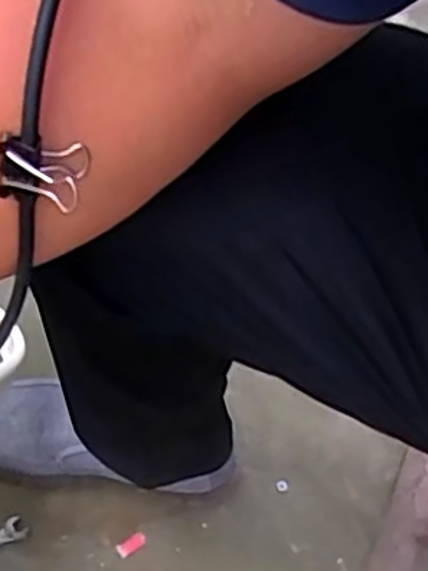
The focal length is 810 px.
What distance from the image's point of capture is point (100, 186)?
0.27m

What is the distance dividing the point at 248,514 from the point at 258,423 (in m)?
0.09

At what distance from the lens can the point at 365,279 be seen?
352mm

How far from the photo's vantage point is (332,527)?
75.4 cm

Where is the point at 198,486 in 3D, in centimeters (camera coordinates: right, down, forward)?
(-1.4, 17.7, 69.4)

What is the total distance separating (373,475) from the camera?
781mm

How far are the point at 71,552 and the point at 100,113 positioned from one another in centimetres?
52.4

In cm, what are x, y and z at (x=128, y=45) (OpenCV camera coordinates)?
(-2.5, -6.8, 25.3)

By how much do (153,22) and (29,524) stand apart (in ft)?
1.77

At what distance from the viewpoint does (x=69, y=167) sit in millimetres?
260

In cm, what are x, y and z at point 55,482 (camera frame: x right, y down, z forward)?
(-14.4, 17.8, 70.9)

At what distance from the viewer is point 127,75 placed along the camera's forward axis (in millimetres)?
256

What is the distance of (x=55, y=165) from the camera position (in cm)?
25.8

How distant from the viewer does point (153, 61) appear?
0.845 feet

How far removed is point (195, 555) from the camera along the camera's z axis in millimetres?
711

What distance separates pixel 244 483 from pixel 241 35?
56.3cm
